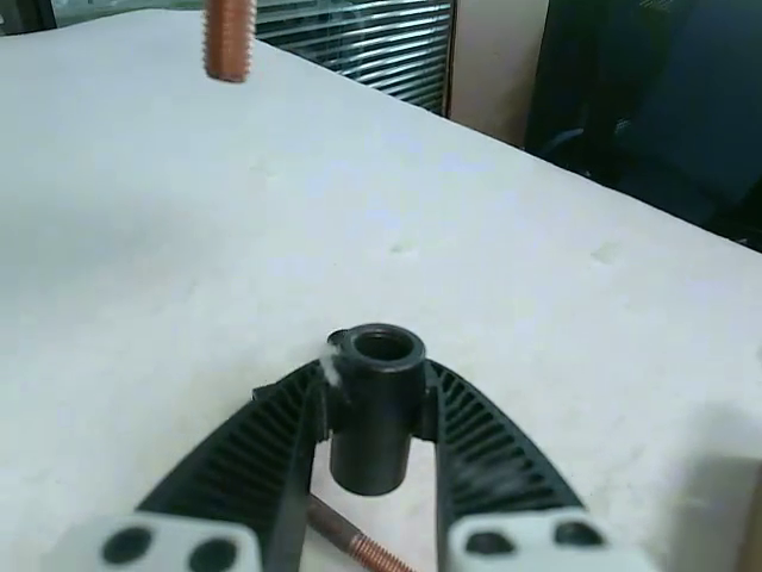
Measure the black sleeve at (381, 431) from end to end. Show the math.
True size ≈ 4.2 cm
Edges: (371, 324), (388, 493)
Size in pixels = √((388 − 371)² + (493 − 324)²) = 170 px
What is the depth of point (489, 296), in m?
0.322
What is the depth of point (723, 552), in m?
0.215
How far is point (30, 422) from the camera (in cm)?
22.8
